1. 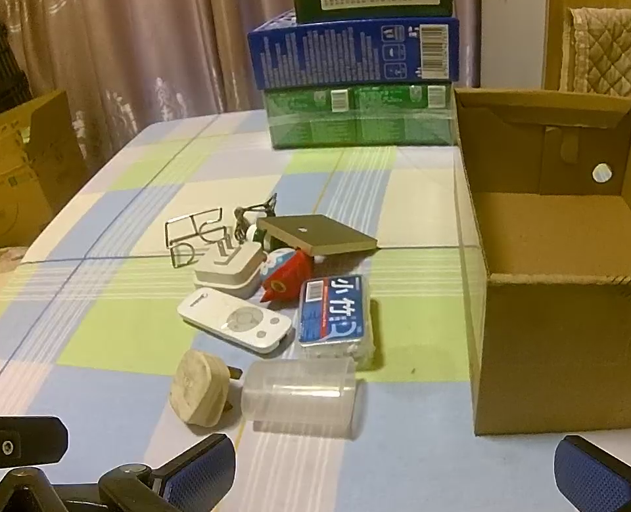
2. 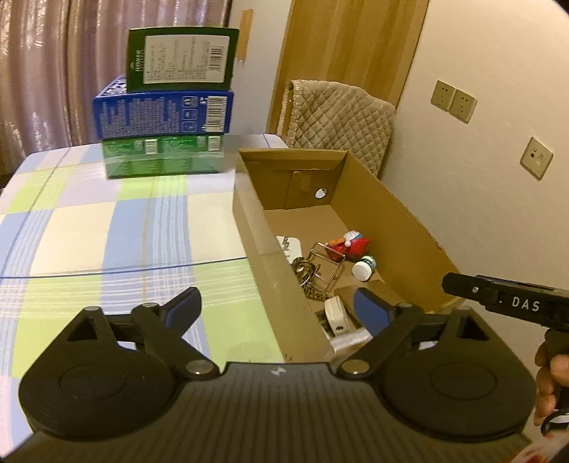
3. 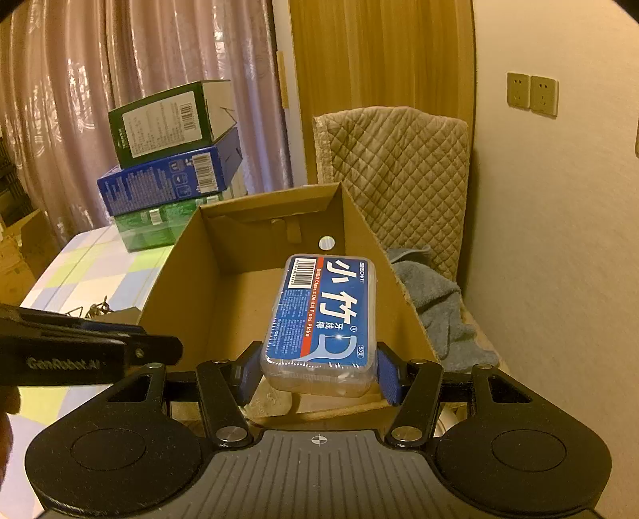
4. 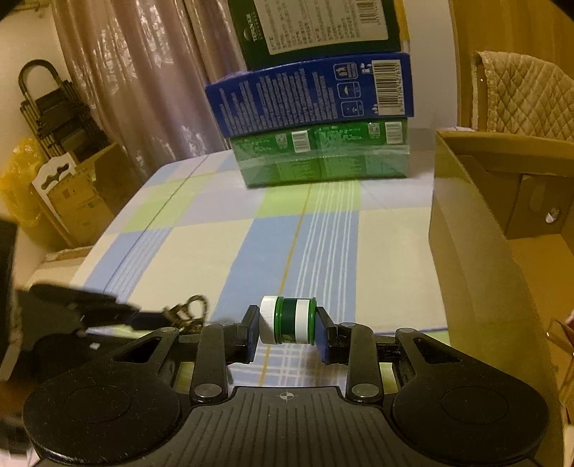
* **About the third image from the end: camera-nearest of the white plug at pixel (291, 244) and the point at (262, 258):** The point at (262, 258)
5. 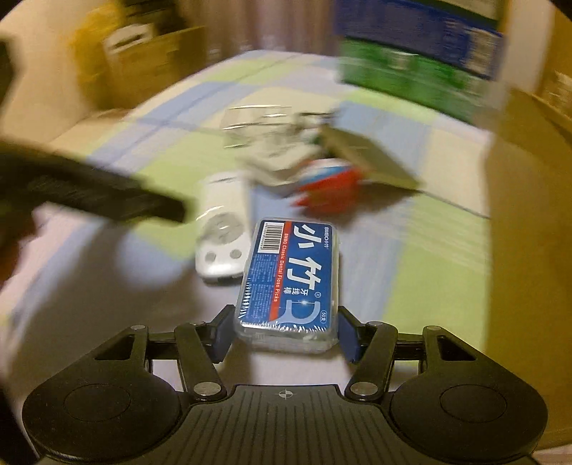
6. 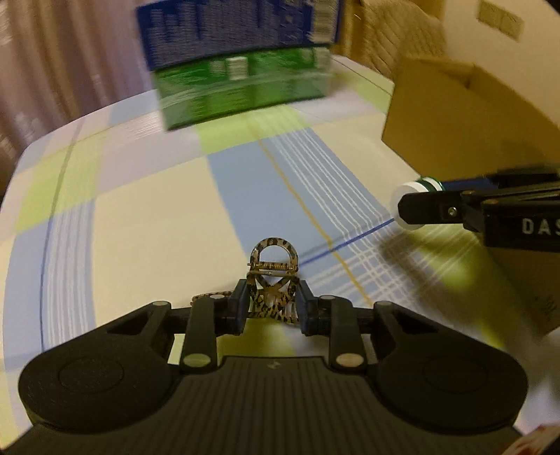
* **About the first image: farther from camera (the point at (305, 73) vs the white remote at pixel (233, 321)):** The point at (305, 73)
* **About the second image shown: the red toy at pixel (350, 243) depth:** 41.6 cm
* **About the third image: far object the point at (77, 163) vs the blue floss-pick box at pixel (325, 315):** The point at (77, 163)
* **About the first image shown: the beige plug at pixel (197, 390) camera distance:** 32.7 cm
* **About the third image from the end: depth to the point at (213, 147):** 147.6 cm
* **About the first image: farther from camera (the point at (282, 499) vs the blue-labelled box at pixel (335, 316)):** The blue-labelled box at pixel (335, 316)
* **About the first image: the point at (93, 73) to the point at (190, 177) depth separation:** 103.1 cm
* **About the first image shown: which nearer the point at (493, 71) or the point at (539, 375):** The point at (539, 375)
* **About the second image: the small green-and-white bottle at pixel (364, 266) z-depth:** 39.7 cm
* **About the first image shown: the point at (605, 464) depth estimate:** 8.7 cm
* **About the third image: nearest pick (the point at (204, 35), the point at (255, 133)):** The point at (204, 35)
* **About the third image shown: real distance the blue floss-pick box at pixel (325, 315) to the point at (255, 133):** 154.7 cm
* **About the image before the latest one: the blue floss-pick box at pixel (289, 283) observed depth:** 13.6 cm
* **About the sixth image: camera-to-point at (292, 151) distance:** 30.4 cm
